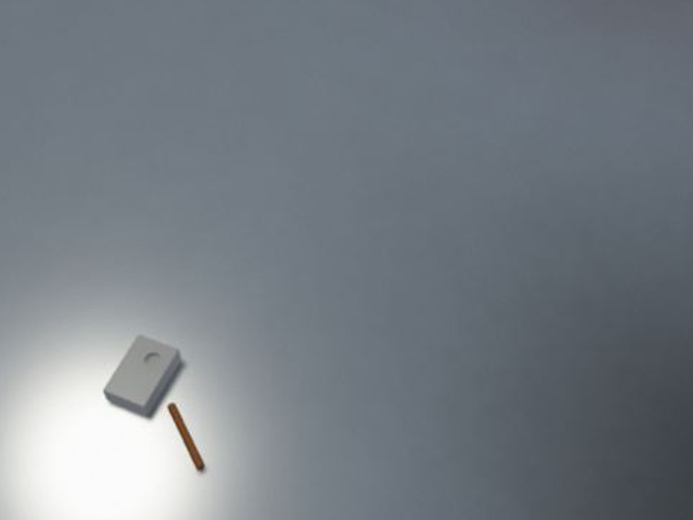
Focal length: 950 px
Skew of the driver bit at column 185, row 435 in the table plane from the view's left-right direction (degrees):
61
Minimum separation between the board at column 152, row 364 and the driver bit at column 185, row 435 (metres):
0.013
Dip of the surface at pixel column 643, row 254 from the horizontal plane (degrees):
0
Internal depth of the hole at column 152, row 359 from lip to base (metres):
0.004
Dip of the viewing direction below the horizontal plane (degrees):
54
